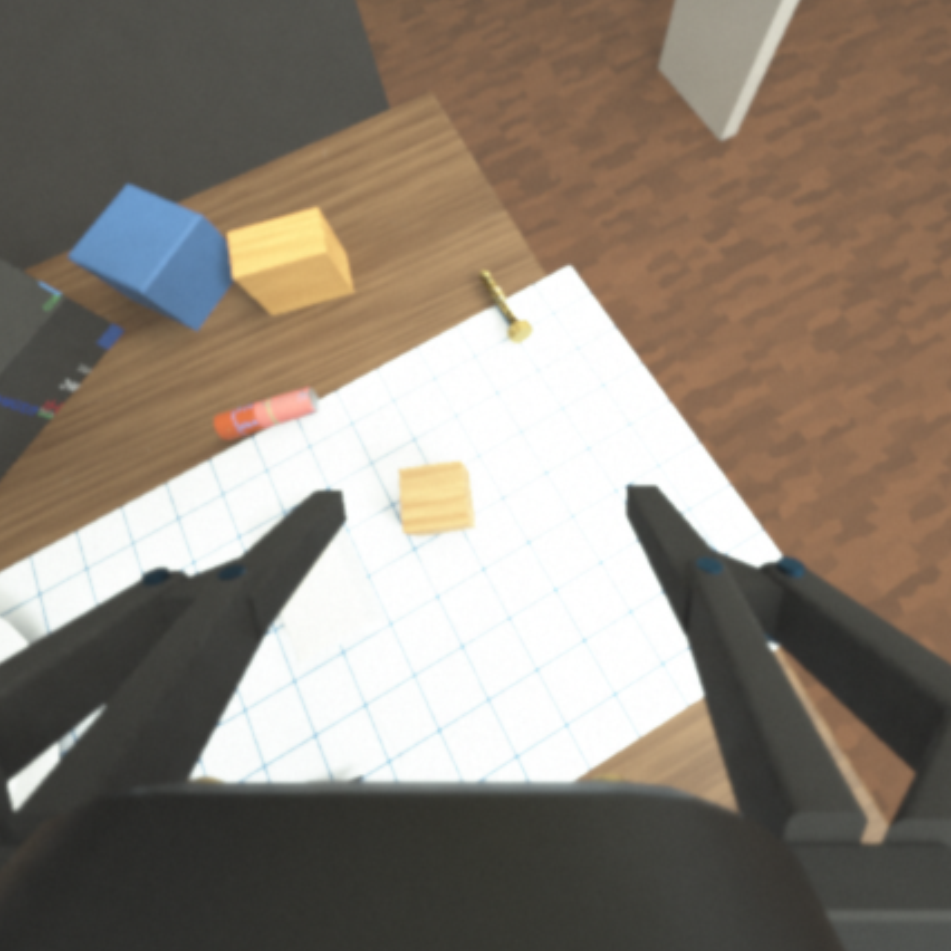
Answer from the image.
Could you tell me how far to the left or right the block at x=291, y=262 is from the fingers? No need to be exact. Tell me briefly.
About 10 cm left.
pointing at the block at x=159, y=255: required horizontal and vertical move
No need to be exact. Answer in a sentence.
Move 17 cm left and 7 cm up to align with the block at x=159, y=255.
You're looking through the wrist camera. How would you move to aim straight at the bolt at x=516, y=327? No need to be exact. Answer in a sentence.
Correction is 1 cm right and 4 cm up.
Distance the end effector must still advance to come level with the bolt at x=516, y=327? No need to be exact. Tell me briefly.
Roughly 12 cm.
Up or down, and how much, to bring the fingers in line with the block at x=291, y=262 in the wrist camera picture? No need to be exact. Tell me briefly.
Target offset 7 cm up.
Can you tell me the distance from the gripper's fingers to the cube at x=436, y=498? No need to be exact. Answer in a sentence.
It's 7 cm.
